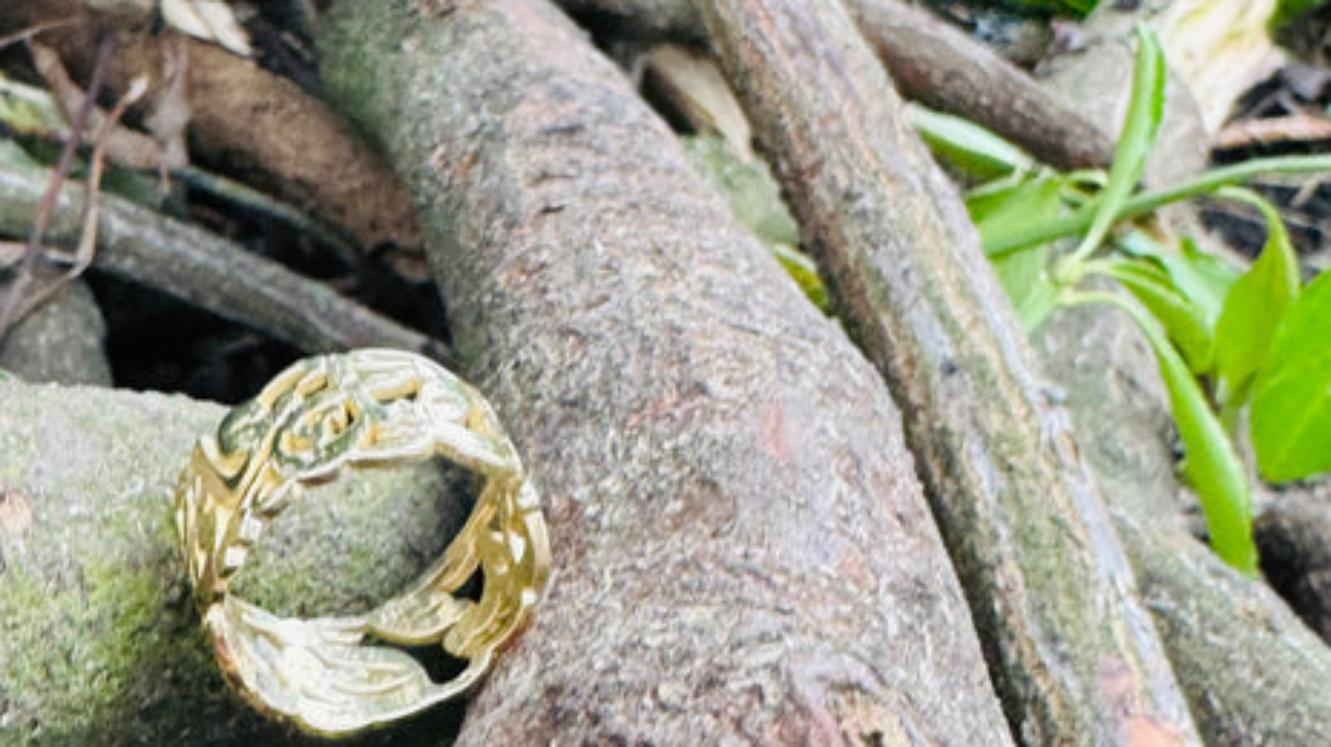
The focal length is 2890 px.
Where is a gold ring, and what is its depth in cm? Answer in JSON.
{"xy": [314, 455], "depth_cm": 17.9}
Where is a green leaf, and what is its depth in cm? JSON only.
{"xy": [1200, 446], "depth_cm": 24.3}
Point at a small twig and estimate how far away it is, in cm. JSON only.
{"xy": [47, 208], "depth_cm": 26.8}
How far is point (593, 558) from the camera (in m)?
0.187
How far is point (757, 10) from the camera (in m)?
0.246
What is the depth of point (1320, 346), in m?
0.236
